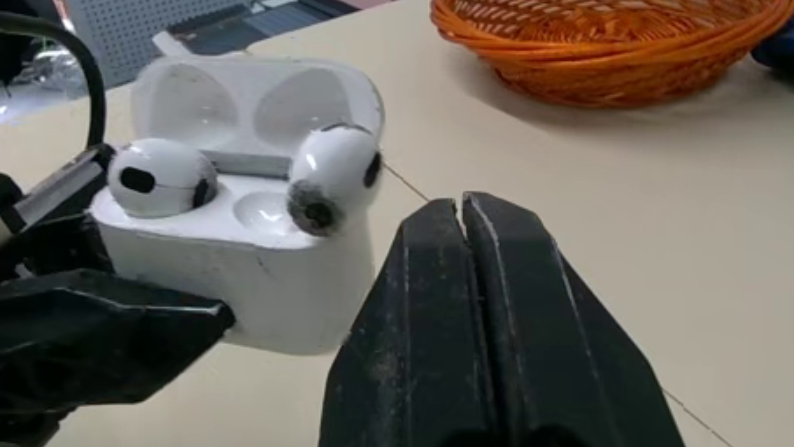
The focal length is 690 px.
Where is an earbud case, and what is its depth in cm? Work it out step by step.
Position in the image: (291, 284)
Edges: (228, 304), (246, 54)
Size in pixels = sqrt((246 - 228)^2 + (304 - 54)^2) = 251 px
True size ≈ 5.0 cm
Depth = focal length * true size / size in pixels = 690 * 5.0 / 251 = 13.7 cm
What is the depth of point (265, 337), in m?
0.137
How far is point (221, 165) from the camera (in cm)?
14.3
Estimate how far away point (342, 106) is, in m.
0.135
